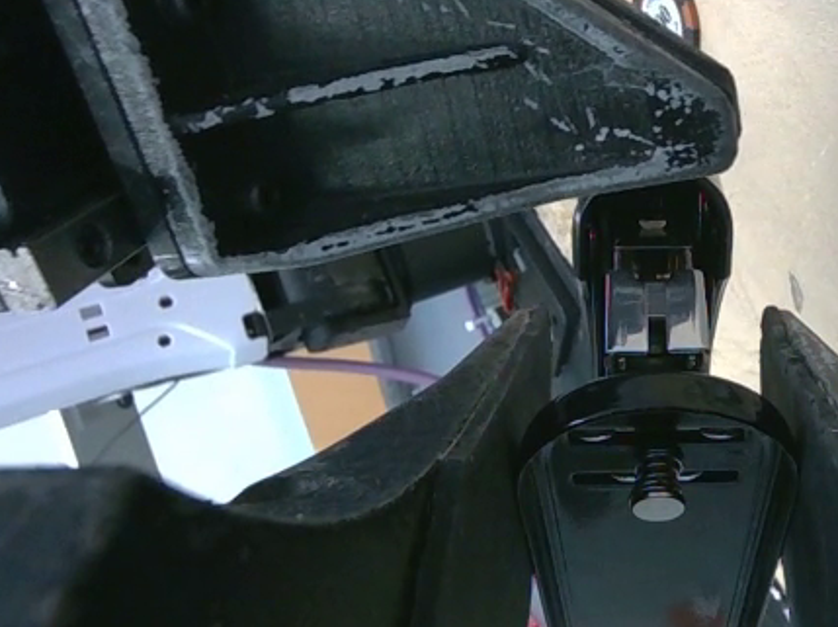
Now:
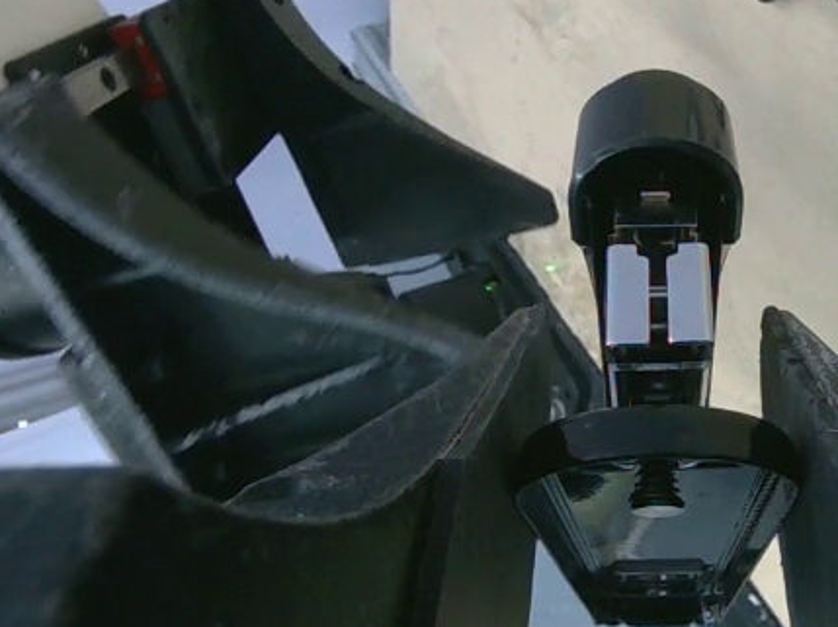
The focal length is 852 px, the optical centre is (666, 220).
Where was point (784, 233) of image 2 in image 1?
[794, 163]
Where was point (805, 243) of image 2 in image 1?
[820, 176]
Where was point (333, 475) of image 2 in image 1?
on the gripper
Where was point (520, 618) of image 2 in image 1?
on the gripper
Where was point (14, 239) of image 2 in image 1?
out of view
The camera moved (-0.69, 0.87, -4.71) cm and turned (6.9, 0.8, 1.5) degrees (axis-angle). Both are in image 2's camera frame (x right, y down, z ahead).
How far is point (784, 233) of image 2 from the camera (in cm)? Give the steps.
Match in image 1: (794, 163)
Lens distortion: small
Corrected for the turn = (794, 163) rotated by (-6.9, -0.8, -1.5) degrees = (782, 263)
Disparity in y = 263 − 233 = 30 px
Pixels from centre = 263 − 220 = 43 px
Depth = (focal length × move down − pixels from centre × move ahead) ÷ disparity = (852 × 0.87 − 43 × (-4.71)) ÷ 30 = (741.24 − (-202.53)) ÷ 30 = 943.77 ÷ 30 = 31.5 cm
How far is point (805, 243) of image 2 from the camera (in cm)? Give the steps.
Match in image 1: (820, 176)
Lens distortion: small
Corrected for the turn = (820, 176) rotated by (-6.9, -0.8, -1.5) degrees = (808, 275)
Disparity in y = 275 − 243 = 32 px
Pixels from centre = 275 − 220 = 55 px
Depth = (focal length × move down − pixels from centre × move ahead) ÷ disparity = (852 × 0.87 − 55 × (-4.71)) ÷ 32 = (741.24 − (-259.05)) ÷ 32 = 1000.29 ÷ 32 = 31.3 cm
